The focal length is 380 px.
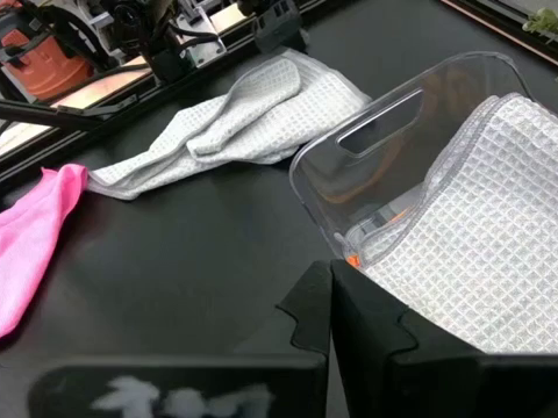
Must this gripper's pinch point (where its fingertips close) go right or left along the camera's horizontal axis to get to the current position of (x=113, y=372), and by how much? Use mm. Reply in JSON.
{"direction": "left", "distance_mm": 29}

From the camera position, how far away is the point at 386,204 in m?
0.33

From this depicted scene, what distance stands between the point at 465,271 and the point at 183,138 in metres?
0.34

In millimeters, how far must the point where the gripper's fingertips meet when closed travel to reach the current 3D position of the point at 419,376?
61

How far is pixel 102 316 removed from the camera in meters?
0.38

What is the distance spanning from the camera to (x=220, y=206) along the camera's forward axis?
0.41 metres

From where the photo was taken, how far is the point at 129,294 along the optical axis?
0.38 metres

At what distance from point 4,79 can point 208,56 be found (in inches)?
104.39

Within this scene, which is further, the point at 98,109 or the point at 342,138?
the point at 98,109

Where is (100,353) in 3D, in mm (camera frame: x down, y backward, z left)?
(135, -353, 166)

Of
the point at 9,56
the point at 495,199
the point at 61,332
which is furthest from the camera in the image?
the point at 9,56

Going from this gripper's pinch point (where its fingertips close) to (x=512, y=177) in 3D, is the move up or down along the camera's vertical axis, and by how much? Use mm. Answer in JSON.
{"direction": "up", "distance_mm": 40}

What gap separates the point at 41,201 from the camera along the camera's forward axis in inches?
18.95

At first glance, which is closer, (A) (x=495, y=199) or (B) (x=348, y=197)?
(A) (x=495, y=199)

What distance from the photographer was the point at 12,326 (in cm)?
39.7

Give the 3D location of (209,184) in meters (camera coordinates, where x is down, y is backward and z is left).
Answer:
(-0.028, -0.434, 0.079)

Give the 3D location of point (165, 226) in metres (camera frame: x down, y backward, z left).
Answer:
(0.020, -0.418, 0.124)

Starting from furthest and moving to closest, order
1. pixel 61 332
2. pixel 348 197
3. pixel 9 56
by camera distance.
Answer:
pixel 9 56 > pixel 61 332 > pixel 348 197

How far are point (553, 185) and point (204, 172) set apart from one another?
34.4 centimetres

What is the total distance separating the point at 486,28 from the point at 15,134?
0.73 meters

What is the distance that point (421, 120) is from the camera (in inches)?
11.33

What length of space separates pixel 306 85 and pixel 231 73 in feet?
0.47

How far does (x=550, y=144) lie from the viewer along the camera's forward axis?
8.32 inches

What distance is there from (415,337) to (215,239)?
33.5cm

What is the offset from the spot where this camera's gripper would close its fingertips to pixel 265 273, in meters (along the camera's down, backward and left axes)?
(0.039, -0.233, 0.026)

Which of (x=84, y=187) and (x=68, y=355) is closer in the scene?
(x=68, y=355)

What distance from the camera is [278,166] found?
1.354 feet
